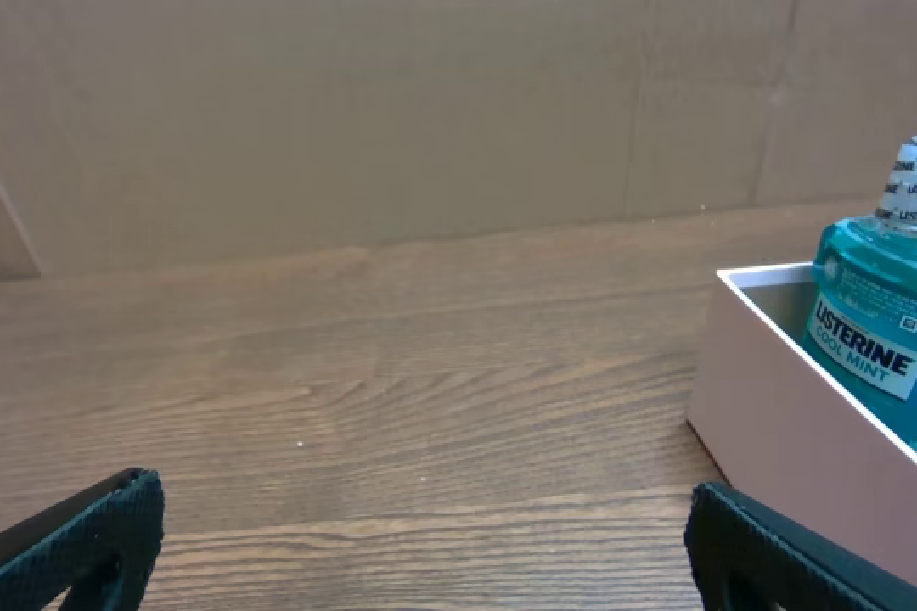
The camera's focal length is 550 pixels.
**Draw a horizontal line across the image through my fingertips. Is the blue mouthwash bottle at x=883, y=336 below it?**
no

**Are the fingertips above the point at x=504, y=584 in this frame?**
yes

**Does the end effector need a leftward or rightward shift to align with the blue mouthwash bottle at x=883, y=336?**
right

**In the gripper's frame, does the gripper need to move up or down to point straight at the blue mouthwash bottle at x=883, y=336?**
down

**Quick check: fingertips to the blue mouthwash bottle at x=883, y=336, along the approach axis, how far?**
133 millimetres

